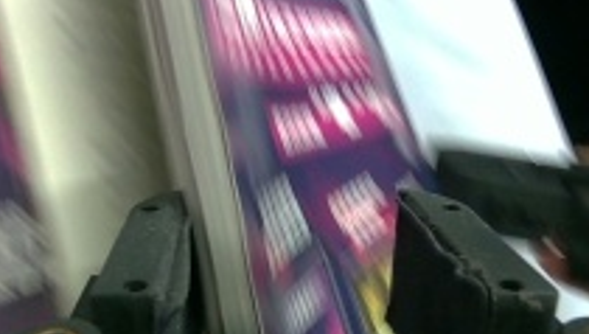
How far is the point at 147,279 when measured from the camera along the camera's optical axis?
0.234ft

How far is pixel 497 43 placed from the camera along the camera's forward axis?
458 millimetres

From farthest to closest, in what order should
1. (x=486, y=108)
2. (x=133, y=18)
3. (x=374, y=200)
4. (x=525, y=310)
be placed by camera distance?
1. (x=486, y=108)
2. (x=374, y=200)
3. (x=133, y=18)
4. (x=525, y=310)

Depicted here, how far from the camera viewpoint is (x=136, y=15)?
0.450ft

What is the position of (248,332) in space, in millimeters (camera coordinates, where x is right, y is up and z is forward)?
(-7, -26, 93)

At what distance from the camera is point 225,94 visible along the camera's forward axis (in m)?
0.110

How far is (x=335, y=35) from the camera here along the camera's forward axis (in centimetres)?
19.8

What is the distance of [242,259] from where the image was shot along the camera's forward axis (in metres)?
0.096

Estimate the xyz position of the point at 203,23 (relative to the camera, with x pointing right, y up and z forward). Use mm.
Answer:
(-16, 25, 107)

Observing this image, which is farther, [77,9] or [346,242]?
[346,242]

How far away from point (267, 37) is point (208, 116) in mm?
65

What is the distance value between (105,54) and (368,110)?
102mm

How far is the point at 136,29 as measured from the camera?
0.137 metres

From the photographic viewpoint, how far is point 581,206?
0.204m

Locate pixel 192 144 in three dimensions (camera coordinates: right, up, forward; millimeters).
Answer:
(-17, 4, 98)

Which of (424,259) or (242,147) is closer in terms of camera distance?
(424,259)

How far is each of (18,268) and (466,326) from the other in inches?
2.71

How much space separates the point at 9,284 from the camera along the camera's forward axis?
0.092m

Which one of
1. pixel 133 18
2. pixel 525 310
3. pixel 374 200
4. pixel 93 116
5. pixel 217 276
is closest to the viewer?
pixel 525 310

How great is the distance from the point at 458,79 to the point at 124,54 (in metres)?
0.254

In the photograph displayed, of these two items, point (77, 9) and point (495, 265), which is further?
point (77, 9)

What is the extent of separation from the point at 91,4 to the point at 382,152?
103 millimetres

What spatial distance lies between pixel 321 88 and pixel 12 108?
0.093 meters
